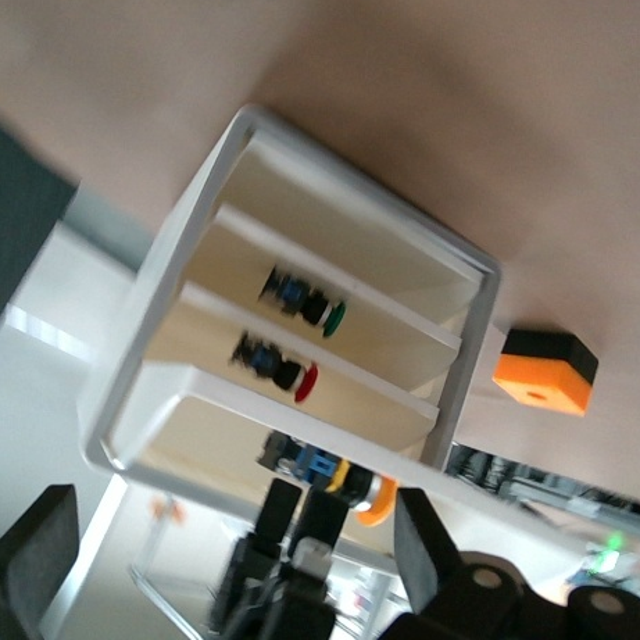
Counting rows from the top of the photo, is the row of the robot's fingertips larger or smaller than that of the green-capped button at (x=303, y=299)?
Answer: Larger.
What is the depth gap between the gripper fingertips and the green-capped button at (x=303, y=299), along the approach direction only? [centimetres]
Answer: Approximately 33.4 cm.
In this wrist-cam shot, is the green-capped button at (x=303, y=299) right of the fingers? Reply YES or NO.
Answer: YES.
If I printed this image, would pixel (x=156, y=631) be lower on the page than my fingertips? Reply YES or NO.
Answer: YES.
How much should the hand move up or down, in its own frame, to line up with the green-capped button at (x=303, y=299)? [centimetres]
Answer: Up 4.6 cm.
